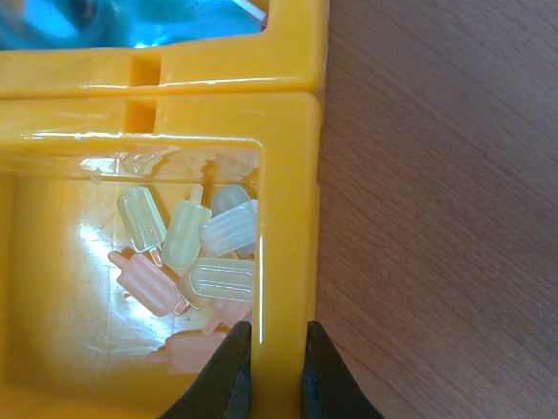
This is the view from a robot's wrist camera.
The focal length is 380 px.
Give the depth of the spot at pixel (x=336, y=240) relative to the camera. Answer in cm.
14.1cm.
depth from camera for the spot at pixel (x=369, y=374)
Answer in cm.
13.7cm.
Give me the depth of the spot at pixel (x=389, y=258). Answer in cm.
13.7cm.
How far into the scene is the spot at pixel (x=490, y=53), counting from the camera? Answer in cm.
13.1cm.
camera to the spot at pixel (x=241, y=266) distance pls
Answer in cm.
13.9cm.
